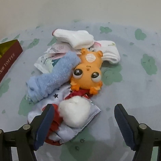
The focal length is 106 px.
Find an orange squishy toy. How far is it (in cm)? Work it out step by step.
Location: (87, 73)
Endpoints: (74, 68), (101, 74)
Size in pixels = sqrt((101 - 74)^2 + (74 - 68)^2) = 28 px
True size: about 4.5 cm
Distance from the camera = focal length * true size / size in pixels = 106 * 4.5 / 28 = 17.0 cm
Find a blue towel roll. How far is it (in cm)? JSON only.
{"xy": [54, 76], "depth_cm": 16.0}
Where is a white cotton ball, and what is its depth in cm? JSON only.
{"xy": [75, 113], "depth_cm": 12.5}
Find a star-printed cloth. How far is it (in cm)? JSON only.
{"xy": [66, 131], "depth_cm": 12.3}
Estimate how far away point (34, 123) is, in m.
0.07
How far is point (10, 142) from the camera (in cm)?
5.3
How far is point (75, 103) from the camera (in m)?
0.13
